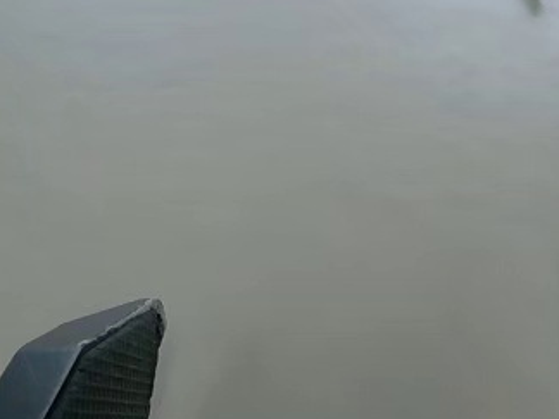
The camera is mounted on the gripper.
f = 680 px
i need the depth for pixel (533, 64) 181 mm
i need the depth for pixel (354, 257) 133 mm
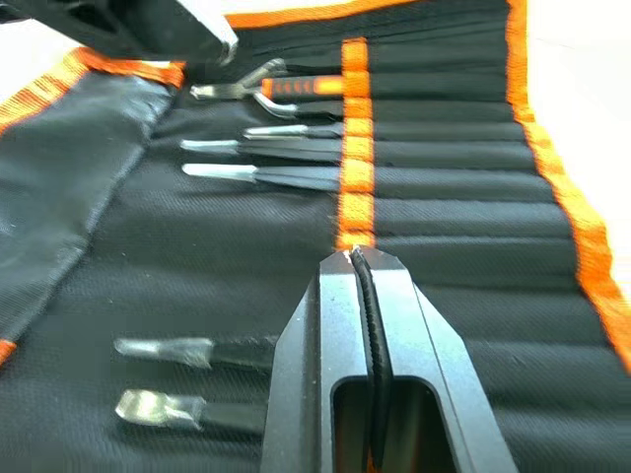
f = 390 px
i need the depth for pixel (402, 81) 166 mm
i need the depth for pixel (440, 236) 114 mm
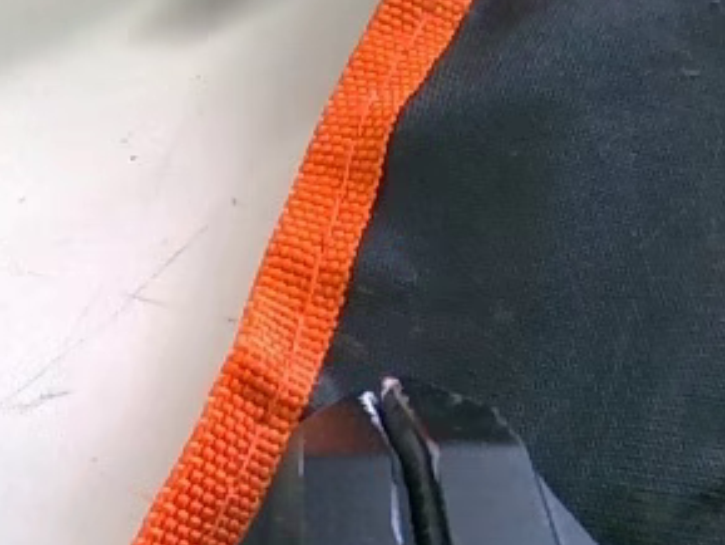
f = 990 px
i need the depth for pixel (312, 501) 70 mm
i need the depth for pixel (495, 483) 71 mm
